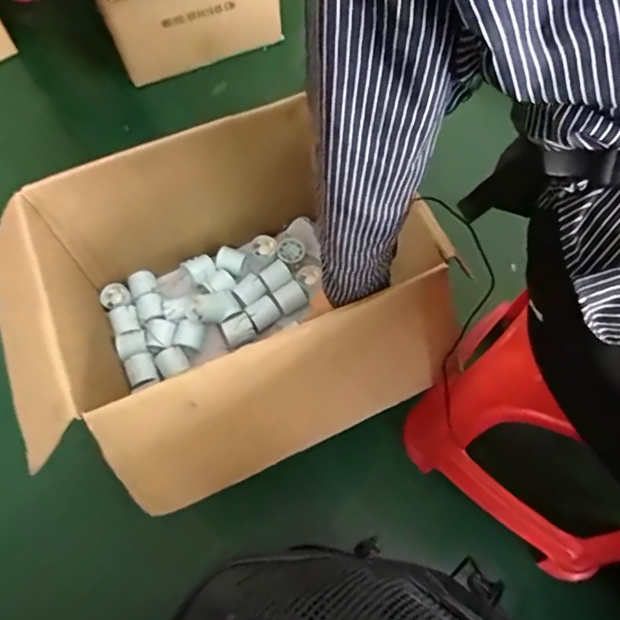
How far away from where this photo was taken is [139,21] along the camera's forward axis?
1150mm

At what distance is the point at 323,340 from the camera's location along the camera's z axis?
0.621 m

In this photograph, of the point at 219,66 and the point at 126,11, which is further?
the point at 219,66

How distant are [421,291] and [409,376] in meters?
0.112

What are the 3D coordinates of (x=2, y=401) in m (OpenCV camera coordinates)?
(-0.763, 0.228, 1.250)

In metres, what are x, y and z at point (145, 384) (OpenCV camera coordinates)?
(-0.297, 0.133, 0.905)

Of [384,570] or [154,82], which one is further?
[154,82]

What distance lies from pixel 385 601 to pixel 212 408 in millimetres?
379

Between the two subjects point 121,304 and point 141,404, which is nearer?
point 141,404

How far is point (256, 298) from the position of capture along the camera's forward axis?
977 mm

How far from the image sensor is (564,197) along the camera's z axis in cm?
38.3

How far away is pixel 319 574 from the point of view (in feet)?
0.933

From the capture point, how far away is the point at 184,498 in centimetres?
64.4

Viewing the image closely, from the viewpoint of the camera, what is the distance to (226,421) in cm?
62.3

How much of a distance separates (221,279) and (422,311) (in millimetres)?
489

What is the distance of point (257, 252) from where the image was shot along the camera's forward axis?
3.411ft

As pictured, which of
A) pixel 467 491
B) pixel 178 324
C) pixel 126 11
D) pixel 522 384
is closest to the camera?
pixel 522 384

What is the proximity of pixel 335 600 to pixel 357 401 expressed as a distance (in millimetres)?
360

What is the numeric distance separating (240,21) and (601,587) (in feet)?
4.766

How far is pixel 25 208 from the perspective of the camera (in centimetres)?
73.3

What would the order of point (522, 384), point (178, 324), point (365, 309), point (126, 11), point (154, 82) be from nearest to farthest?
point (522, 384) < point (365, 309) < point (178, 324) < point (126, 11) < point (154, 82)

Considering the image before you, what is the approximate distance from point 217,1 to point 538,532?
4.347 ft

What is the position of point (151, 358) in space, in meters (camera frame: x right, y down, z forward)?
(-0.293, 0.089, 0.931)
